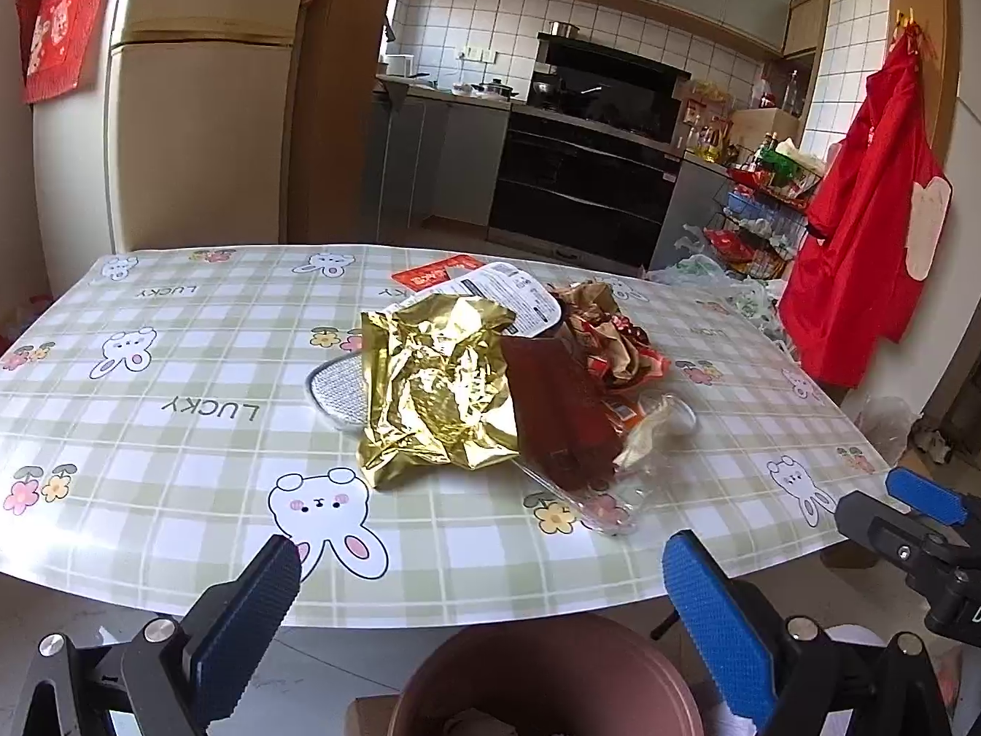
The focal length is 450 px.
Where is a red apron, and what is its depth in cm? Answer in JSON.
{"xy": [852, 292], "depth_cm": 73.8}
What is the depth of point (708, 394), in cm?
49.2
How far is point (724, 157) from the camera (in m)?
1.887
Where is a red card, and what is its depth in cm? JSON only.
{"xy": [435, 269], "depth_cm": 51.5}
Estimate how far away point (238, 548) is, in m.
0.243
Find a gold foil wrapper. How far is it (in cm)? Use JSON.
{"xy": [435, 365], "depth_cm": 32.6}
